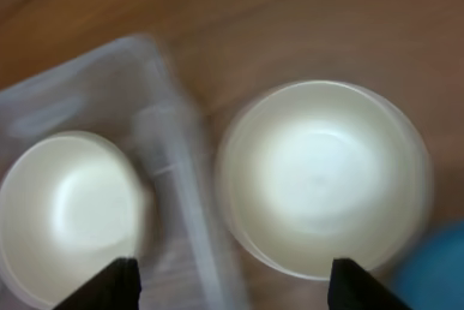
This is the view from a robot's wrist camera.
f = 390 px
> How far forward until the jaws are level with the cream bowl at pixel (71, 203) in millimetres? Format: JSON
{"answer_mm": 285}
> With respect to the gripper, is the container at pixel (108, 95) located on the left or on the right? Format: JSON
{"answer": "left"}
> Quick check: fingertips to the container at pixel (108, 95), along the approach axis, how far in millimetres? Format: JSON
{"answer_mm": 312}
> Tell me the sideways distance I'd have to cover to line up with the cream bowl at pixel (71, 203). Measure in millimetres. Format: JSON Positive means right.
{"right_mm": -173}
